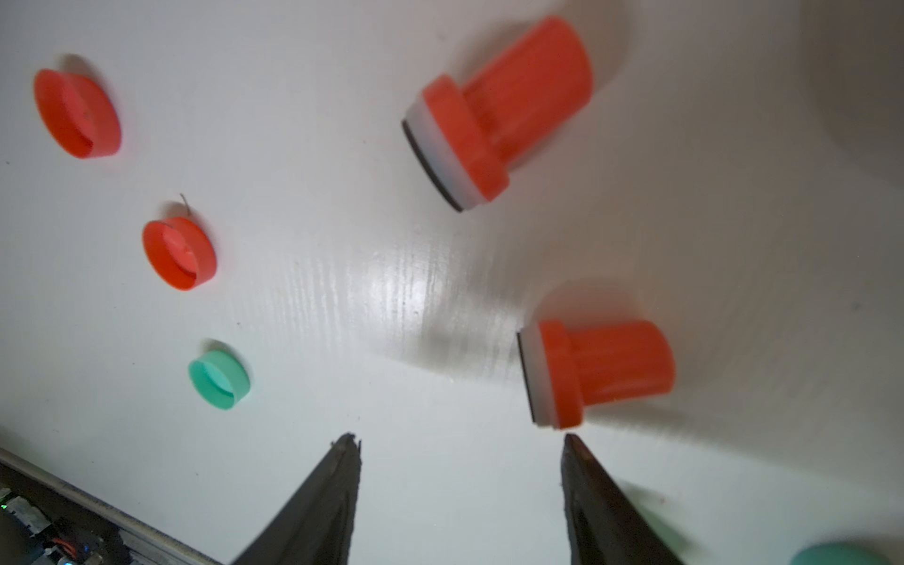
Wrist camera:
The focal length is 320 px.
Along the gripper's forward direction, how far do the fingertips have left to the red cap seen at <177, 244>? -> 4.9 centimetres
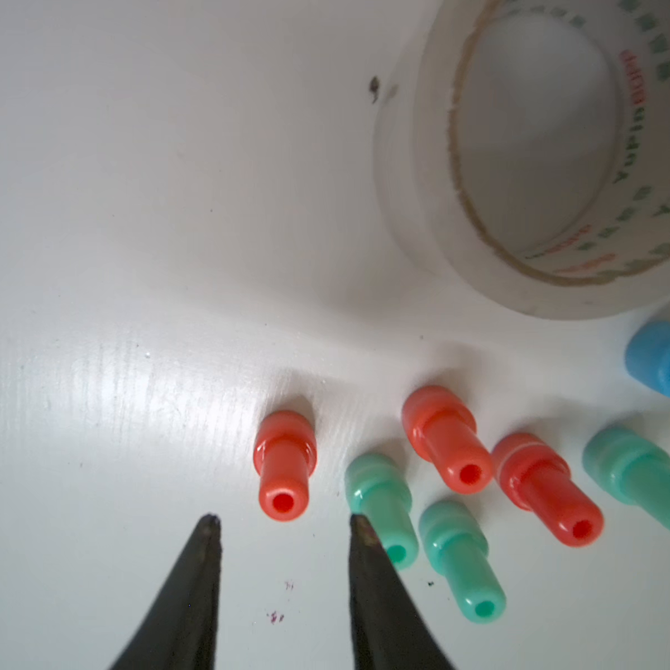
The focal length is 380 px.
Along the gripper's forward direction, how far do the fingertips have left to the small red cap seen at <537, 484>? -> 4.5 centimetres
